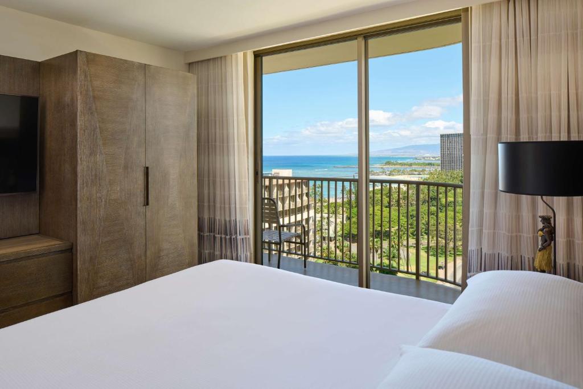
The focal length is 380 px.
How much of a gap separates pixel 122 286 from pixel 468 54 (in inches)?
131

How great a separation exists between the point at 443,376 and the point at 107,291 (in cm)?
293

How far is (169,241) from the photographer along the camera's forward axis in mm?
3605

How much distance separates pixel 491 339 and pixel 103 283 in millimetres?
2894

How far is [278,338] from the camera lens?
1.42 m

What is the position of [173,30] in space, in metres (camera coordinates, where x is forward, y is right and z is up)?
(3.56, -1.11, 1.54)

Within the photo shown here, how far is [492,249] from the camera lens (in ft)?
8.73

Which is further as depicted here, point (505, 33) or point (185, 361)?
point (505, 33)

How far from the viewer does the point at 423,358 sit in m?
1.00

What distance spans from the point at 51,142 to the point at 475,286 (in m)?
3.20

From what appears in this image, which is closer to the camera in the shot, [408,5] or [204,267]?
[204,267]

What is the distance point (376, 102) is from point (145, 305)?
2587 millimetres

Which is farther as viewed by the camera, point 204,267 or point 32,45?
point 32,45

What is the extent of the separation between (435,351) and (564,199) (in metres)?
1.94

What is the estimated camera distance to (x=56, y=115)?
9.91ft

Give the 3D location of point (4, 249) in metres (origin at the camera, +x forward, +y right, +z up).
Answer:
(2.67, -2.02, -0.39)

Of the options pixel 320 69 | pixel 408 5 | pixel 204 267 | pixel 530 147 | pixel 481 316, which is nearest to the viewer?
pixel 481 316

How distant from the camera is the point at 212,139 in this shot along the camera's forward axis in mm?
4180

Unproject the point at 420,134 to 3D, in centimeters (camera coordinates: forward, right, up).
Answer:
(324, 110, 51)

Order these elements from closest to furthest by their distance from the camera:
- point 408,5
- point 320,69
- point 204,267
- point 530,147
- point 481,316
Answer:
point 481,316 → point 530,147 → point 204,267 → point 408,5 → point 320,69

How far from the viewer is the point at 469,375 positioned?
870 mm

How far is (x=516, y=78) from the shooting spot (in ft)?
8.43

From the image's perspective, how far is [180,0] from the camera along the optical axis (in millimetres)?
2854
